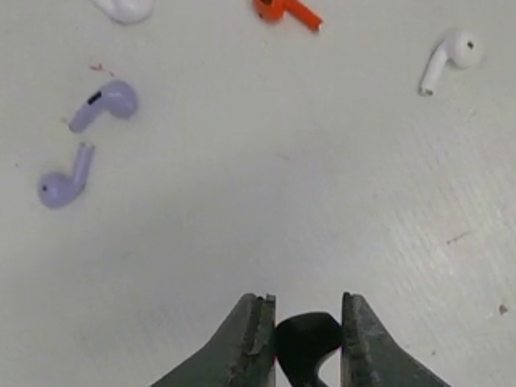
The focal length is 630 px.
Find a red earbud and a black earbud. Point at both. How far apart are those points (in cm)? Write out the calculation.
Red earbud: pixel (287, 5), depth ≈ 27.5 cm
Black earbud: pixel (305, 344), depth ≈ 14.8 cm
Offset in the image plane ≈ 12.5 cm
Depth offset = 27.5 - 14.8 = 12.7 cm
Total distance = sqrt(offset in the image plane^2 + depth offset^2) = sqrt(12.5^2 + 12.7^2) = 17.8 cm
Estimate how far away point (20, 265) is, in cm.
28.3
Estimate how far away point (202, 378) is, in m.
0.093
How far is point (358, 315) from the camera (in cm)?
12.7
